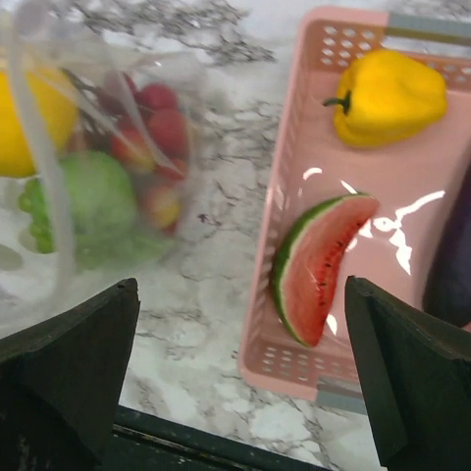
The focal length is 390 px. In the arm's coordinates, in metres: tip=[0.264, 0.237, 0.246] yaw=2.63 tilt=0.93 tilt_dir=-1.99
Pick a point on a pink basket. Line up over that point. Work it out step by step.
Pink basket: pixel (402, 27)
Going straight down, the gripper lands at: (279, 271)
Error right in the picture ~ 0.098 m
Error up in the picture ~ 0.181 m
Picture right, in the arm's axes = (cos(yaw), sin(yaw)) = (cos(2.63), sin(2.63)) = (-0.872, 0.490)
Picture up, in the arm's axes = (-sin(yaw), cos(yaw)) = (-0.490, -0.872)
Move = error right * picture right + error up * picture up = 0.098 * (-0.872, 0.490) + 0.181 * (-0.490, -0.872) = (-0.174, -0.110) m
Goal = tip + move = (0.264, 0.237) + (-0.174, -0.110) = (0.090, 0.127) m
Length of the move = sqrt((-0.174)**2 + (-0.110)**2) = 0.206 m
Lined up before the move (within 0.02 m)? 0.206 >= 0.02, so no
